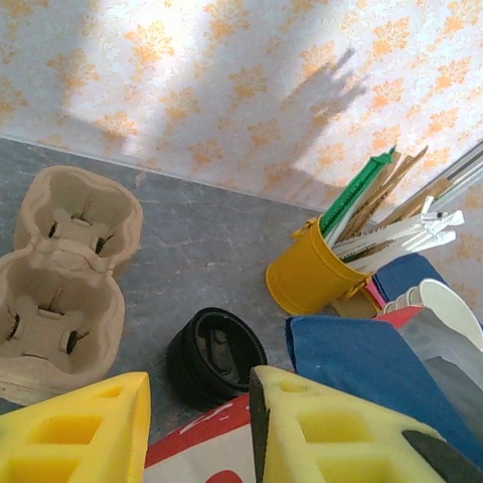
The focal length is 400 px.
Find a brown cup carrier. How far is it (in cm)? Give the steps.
Location: (44, 321)
Endpoints: (15, 401), (104, 178)
Size in the image = √((104 - 15)² + (401 - 178)²) = 240 px
Actual size ≈ 21.5 cm
Depth = focal length × actual size / size in the image = 400 × 21.5 / 240 = 35.8 cm
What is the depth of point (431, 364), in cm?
19.7
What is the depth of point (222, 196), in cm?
62.2
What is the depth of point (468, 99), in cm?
62.2
